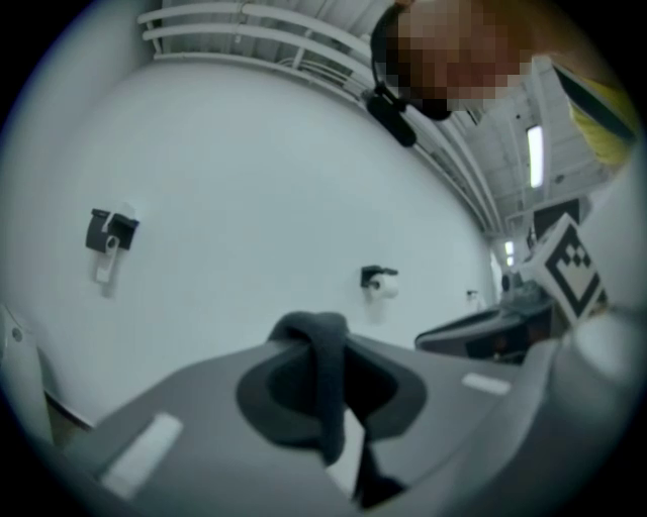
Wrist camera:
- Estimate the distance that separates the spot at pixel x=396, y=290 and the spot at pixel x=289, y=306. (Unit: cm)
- About 45.0 centimeters.
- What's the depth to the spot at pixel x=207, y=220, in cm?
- Maybe 44.6 centimeters.
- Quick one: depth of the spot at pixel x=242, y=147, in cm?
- Estimated at 53.0 centimeters.
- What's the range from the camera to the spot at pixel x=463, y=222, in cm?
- It's roughly 172.7 centimeters from the lens.
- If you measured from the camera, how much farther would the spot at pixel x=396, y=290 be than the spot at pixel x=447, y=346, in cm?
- Close to 51.9 centimeters.
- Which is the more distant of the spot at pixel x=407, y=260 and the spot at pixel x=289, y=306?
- The spot at pixel x=407, y=260, I'd say.
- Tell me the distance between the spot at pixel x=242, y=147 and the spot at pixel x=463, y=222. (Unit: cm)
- ~266.2 centimeters
